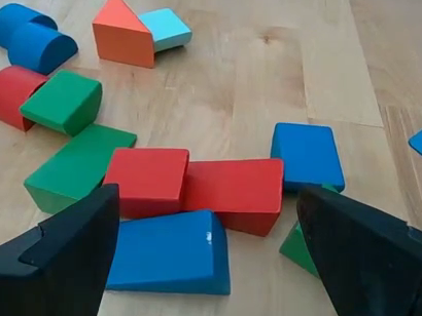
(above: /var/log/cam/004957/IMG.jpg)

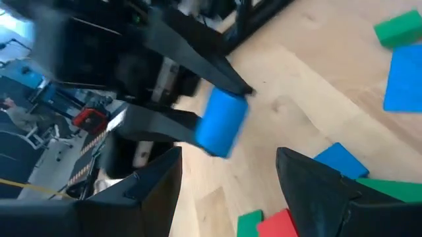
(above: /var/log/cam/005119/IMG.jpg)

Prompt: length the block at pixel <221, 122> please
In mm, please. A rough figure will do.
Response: 32 millimeters

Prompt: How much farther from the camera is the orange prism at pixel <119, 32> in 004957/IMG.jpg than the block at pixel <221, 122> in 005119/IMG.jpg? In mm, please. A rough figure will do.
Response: 113 millimeters

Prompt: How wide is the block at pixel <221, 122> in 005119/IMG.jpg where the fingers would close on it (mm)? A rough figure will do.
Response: 19 millimeters

